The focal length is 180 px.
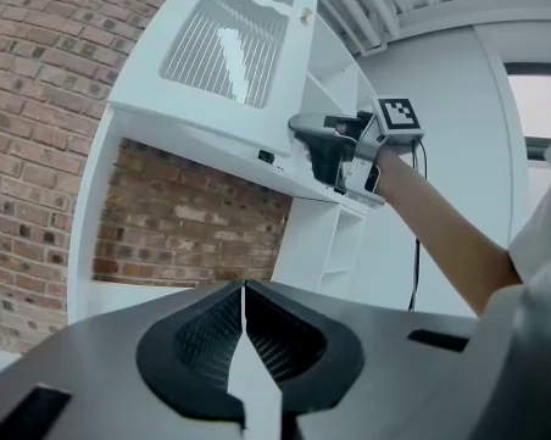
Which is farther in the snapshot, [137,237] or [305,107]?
[305,107]

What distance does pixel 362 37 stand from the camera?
0.94 metres

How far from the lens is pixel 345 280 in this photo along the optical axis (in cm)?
88.8

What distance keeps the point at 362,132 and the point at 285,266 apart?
0.67m

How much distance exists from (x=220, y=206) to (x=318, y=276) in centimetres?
45.9

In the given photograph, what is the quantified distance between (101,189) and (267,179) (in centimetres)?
44.3

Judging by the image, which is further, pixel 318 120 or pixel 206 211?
pixel 206 211

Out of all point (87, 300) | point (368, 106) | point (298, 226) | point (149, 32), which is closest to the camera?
point (149, 32)

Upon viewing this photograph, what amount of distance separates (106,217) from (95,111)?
0.33m

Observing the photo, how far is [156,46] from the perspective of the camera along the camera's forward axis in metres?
0.18

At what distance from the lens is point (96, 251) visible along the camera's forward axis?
0.42 metres

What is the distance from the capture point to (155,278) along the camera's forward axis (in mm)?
571

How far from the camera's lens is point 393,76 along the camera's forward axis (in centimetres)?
107.9

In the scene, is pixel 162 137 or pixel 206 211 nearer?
pixel 162 137

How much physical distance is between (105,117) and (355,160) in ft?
1.22

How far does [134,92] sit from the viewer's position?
7.08 inches

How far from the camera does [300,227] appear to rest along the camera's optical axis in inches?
30.89

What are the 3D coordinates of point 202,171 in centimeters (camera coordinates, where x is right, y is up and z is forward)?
(-25.6, 17.2, 60.3)

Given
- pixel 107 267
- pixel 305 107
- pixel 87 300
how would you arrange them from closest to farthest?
pixel 87 300, pixel 107 267, pixel 305 107

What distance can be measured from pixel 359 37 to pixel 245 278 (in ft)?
5.88

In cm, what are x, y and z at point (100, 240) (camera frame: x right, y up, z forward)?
(-52.9, -8.4, 41.9)

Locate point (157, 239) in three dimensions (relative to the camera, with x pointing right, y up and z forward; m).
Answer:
(-0.394, -0.077, 0.549)

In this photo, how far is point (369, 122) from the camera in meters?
0.21
